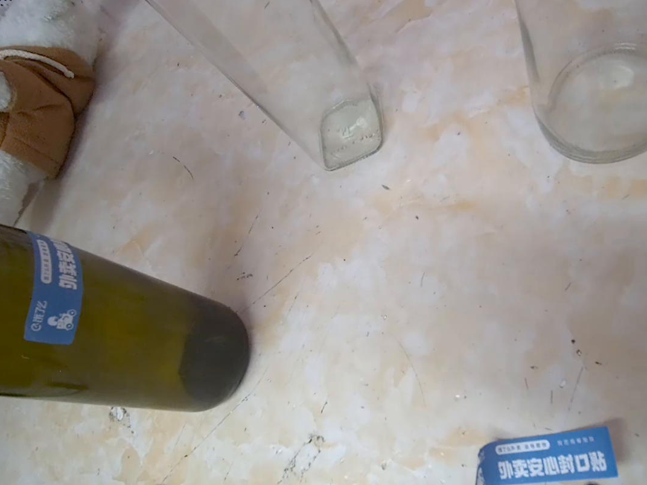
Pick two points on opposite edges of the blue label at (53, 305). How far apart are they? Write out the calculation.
Actual size ≈ 4.9 cm
Opposite edges: (52, 343), (56, 241)
Size in the image = √((56 − 52)² + (343 − 241)²) = 102 px
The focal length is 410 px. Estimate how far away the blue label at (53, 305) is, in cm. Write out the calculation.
Depth = focal length × actual size / size in the image = 410 × 4.9 / 102 = 19.7 cm
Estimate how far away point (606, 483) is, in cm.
18.9
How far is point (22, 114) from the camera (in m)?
0.459
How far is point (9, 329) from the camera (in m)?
0.176
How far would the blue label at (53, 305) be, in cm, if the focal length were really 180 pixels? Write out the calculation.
Depth = focal length × actual size / size in the image = 180 × 4.9 / 102 = 8.6 cm
